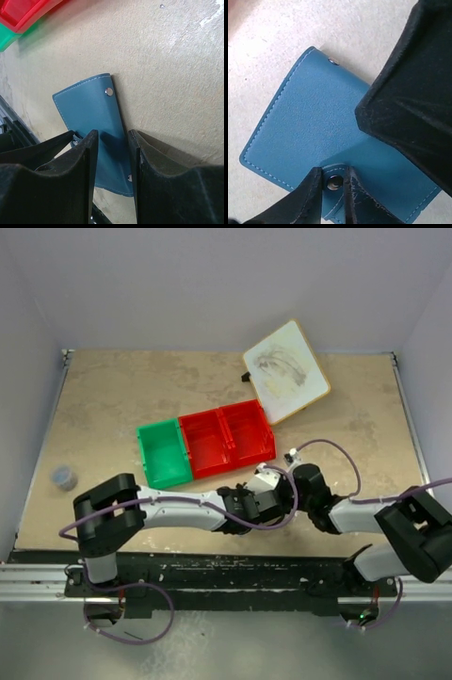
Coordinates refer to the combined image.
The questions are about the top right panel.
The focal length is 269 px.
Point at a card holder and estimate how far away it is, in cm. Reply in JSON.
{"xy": [310, 120], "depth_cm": 14.8}
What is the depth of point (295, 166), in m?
0.153
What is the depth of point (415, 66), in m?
0.086
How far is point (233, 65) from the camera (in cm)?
17.1
